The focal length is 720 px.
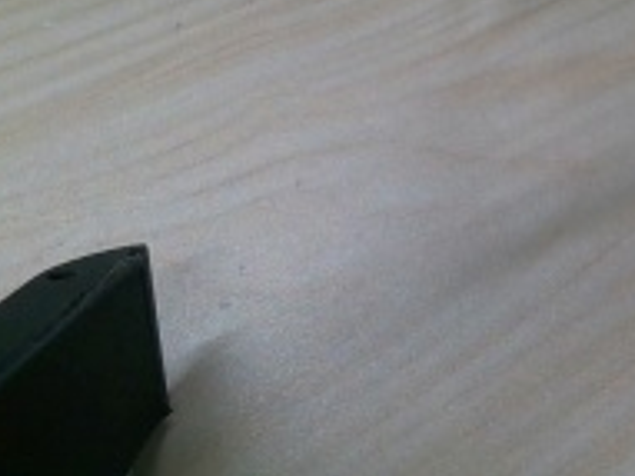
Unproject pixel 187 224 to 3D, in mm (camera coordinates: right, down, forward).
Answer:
(-19, -2, 117)

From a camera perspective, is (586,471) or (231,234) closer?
(586,471)

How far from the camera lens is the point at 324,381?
10.2cm

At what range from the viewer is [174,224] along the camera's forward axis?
0.386 ft

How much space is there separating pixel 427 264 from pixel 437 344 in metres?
0.013

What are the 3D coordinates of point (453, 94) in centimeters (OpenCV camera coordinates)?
(2.3, -2.4, 12.0)

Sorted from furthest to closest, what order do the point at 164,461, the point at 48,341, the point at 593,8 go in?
the point at 593,8 → the point at 164,461 → the point at 48,341

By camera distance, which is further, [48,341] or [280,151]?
[280,151]

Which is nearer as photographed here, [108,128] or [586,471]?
[586,471]

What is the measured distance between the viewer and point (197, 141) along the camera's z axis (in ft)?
0.407

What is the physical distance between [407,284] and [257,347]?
23mm

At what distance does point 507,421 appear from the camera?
95mm

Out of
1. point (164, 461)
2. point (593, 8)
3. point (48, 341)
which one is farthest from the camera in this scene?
point (593, 8)

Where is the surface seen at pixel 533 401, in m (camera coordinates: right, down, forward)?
(0.030, 0.022, 0.095)

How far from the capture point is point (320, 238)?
112mm

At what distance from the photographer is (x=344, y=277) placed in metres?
0.108

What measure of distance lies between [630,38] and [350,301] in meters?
0.067

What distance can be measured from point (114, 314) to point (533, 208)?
0.203ft

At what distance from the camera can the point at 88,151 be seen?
0.127 m

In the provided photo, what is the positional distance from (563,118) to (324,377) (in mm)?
57

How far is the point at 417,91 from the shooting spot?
0.397 ft

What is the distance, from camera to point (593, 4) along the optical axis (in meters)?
0.123
